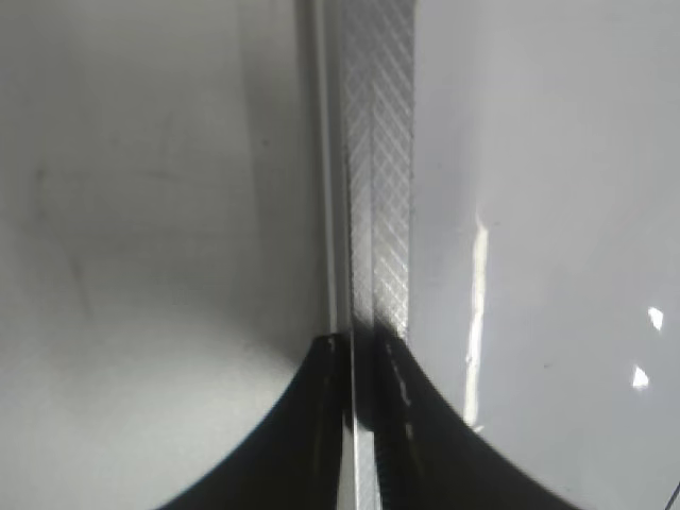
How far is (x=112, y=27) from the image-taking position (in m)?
0.086

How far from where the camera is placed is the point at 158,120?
0.093 meters

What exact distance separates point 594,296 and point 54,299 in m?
0.136

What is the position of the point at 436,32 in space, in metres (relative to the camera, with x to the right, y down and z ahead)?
(0.019, -0.042, 0.106)

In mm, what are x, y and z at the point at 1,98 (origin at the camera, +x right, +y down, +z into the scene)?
(-55, -23, 85)

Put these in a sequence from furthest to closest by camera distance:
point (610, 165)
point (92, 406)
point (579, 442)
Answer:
1. point (579, 442)
2. point (610, 165)
3. point (92, 406)

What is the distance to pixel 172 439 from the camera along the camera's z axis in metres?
0.118

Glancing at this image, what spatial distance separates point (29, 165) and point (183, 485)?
0.261 feet

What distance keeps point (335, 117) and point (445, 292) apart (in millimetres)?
54

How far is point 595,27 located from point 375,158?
0.060 metres

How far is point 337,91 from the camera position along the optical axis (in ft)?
0.339

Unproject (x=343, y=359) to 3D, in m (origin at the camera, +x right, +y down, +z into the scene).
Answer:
(0.001, 0.027, 0.114)

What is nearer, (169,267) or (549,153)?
(169,267)

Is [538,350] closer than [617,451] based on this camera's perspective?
Yes

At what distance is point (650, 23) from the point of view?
4.90 inches

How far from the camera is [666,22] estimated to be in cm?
12.6

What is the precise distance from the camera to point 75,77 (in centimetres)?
8.6

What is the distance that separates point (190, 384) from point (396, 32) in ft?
0.279

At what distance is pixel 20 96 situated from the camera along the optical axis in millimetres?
86

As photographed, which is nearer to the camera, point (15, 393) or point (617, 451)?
point (15, 393)

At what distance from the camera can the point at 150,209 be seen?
0.098m

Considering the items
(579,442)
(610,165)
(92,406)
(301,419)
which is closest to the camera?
(301,419)

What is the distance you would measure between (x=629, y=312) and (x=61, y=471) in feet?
0.506
